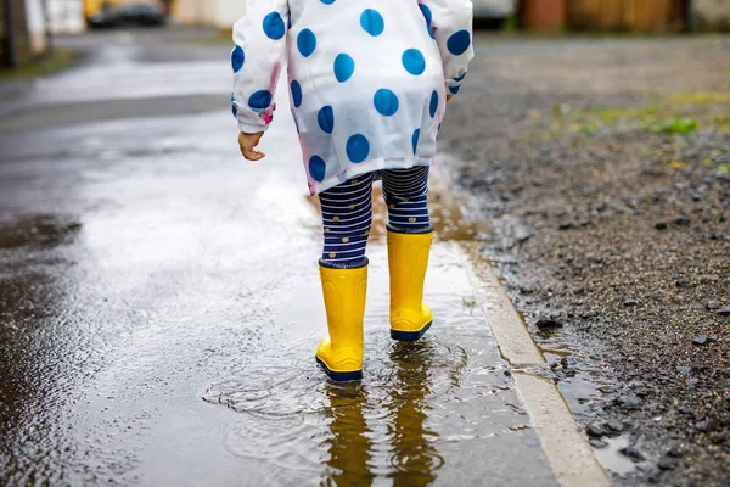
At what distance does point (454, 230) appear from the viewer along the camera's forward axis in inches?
208

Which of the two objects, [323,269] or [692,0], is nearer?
[323,269]

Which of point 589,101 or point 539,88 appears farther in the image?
point 539,88

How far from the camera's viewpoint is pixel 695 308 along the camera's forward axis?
12.0ft

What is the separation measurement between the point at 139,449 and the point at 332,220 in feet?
3.21

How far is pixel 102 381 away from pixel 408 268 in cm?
115

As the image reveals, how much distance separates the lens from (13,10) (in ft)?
63.5

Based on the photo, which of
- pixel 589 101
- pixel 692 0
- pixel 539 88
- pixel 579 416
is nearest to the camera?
pixel 579 416

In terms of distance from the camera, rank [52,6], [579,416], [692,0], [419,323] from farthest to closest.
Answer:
[52,6] > [692,0] > [419,323] > [579,416]

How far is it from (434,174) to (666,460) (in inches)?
176

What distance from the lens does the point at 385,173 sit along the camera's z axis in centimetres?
330

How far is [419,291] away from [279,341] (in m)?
0.58

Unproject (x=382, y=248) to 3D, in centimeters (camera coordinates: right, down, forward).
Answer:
(9, 3, 493)

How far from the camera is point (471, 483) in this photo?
99.6 inches

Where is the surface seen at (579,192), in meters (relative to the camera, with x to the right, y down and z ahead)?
(1.30, -0.31, 5.80)

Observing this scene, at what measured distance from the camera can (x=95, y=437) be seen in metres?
2.90

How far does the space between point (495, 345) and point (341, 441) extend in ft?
3.05

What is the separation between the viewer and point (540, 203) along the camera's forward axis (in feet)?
18.8

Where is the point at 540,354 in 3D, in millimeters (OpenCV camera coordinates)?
(629, 399, 3422)

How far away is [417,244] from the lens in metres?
3.43

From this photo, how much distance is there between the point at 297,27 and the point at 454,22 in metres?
0.54

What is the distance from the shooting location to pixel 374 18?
3.03m

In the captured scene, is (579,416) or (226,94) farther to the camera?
(226,94)
